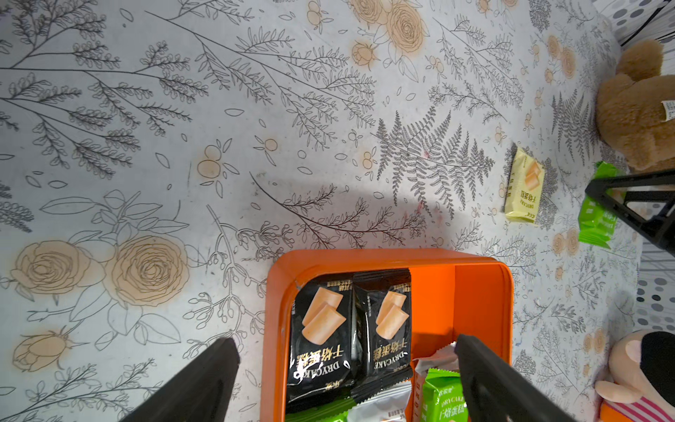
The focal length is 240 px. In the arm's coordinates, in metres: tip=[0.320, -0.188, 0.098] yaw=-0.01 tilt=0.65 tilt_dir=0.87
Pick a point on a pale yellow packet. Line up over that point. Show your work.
Pale yellow packet: pixel (526, 180)
Going straight down, the gripper lands at: (301, 302)
Gap right in the picture ≈ 0.270 m
Gap up in the picture ≈ 0.086 m
Picture right, in the arm's axes = (cos(yaw), sin(yaw)) = (cos(-0.01), sin(-0.01)) = (1.000, -0.010)
Picture up, in the arm's axes = (-sin(yaw), cos(yaw)) = (0.010, 1.000)
Move = gap right × picture right + gap up × picture up = 0.270 × (1.000, -0.010) + 0.086 × (0.010, 1.000) = (0.271, 0.083) m
Goal = tip + move = (0.320, -0.188) + (0.271, 0.083) = (0.591, -0.105) m
Length of the move = √(0.271² + 0.083²) = 0.283 m
Already lined up (within 0.02 m)? 0.283 ≥ 0.02, so no
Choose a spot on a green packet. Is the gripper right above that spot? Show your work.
Green packet: pixel (444, 405)
Going straight down, the gripper lands at: (301, 302)
Gap right in the picture ≈ 0.125 m
Gap up in the picture ≈ -0.102 m
Picture right, in the arm's axes = (cos(yaw), sin(yaw)) = (cos(-0.01), sin(-0.01)) = (1.000, -0.010)
Picture up, in the arm's axes = (-sin(yaw), cos(yaw)) = (0.010, 1.000)
Move = gap right × picture right + gap up × picture up = 0.125 × (1.000, -0.010) + (-0.102) × (0.010, 1.000) = (0.124, -0.103) m
Goal = tip + move = (0.320, -0.188) + (0.124, -0.103) = (0.444, -0.291) m
Length of the move = √(0.124² + (-0.103)²) = 0.161 m
Lined up (within 0.02 m)? 0.161 ≥ 0.02, so no
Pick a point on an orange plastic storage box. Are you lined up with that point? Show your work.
Orange plastic storage box: pixel (462, 285)
Going straight down, the gripper lands at: (301, 302)
Gap right in the picture ≈ 0.170 m
Gap up in the picture ≈ -0.016 m (as if seen from straight overhead; perspective puts the point's pixel above the landing spot)
Picture right, in the arm's axes = (cos(yaw), sin(yaw)) = (cos(-0.01), sin(-0.01)) = (1.000, -0.010)
Picture up, in the arm's axes = (-sin(yaw), cos(yaw)) = (0.010, 1.000)
Move = gap right × picture right + gap up × picture up = 0.170 × (1.000, -0.010) + (-0.016) × (0.010, 1.000) = (0.170, -0.018) m
Goal = tip + move = (0.320, -0.188) + (0.170, -0.018) = (0.490, -0.206) m
Length of the move = √(0.170² + (-0.018)²) = 0.171 m
Lined up (within 0.02 m)? 0.171 ≥ 0.02, so no
